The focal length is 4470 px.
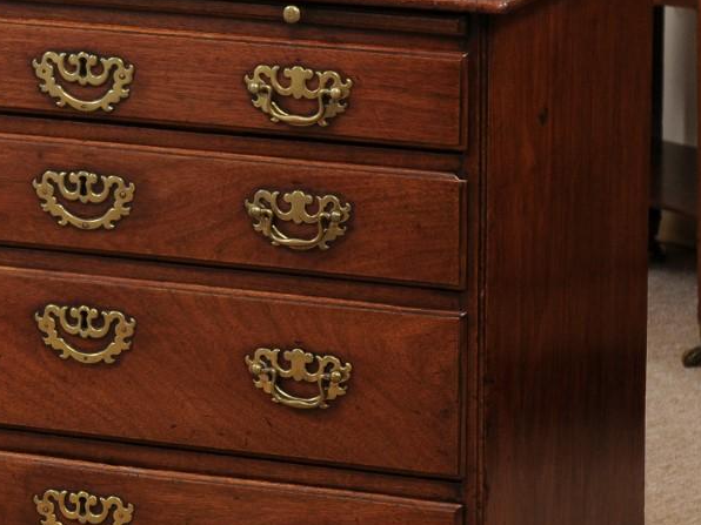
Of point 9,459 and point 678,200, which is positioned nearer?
point 9,459

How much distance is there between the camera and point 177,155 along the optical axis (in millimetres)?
3461

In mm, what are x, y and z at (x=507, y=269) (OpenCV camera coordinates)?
(119, 5, 3409)

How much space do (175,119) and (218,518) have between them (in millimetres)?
331

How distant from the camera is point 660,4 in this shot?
5692 millimetres

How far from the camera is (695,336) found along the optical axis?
595cm

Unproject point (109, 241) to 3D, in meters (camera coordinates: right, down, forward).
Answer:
(-0.19, -0.02, 3.52)

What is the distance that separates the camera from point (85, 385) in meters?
3.57

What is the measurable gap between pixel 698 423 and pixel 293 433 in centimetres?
193

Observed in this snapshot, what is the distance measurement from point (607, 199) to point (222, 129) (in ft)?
1.41

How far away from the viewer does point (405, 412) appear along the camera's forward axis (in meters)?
3.43

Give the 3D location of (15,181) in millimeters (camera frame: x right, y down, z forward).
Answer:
(-265, -64, 3542)

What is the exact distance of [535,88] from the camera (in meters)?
3.45

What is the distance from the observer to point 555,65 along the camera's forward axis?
138 inches

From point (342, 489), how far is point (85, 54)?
39 centimetres

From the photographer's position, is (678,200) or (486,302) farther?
(678,200)

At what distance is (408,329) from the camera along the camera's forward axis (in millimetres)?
3402

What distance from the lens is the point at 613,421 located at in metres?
3.84

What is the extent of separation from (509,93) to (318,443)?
0.33m

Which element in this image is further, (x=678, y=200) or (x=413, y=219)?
(x=678, y=200)

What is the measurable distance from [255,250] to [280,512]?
22 cm
